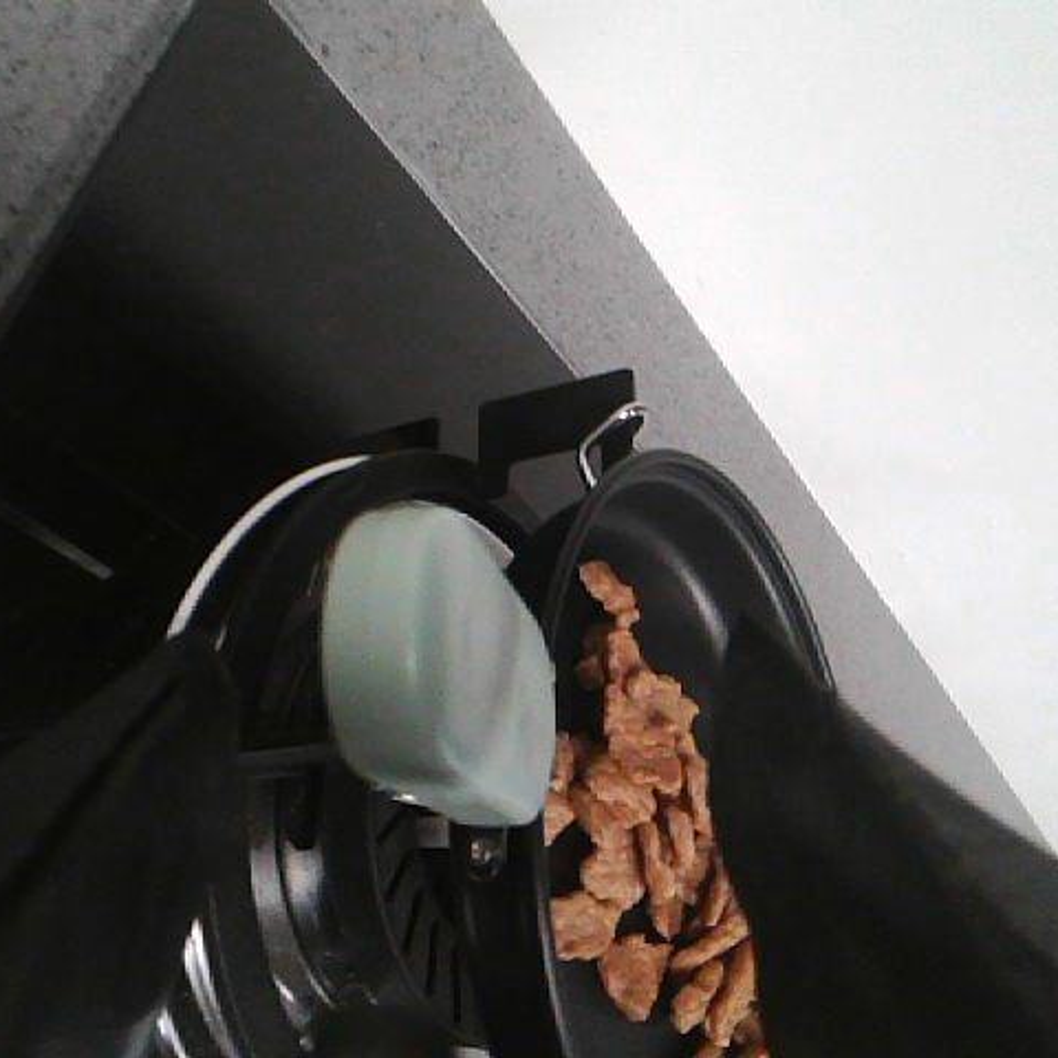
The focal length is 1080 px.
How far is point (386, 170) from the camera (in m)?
0.330
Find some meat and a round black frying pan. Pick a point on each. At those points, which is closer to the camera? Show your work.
Meat: at (631, 964), depth ≈ 23.1 cm
Round black frying pan: at (666, 519), depth ≈ 27.6 cm
Compare the depths: 23.1 < 27.6
Answer: meat
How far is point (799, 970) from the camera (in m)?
0.096
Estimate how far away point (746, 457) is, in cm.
53.5
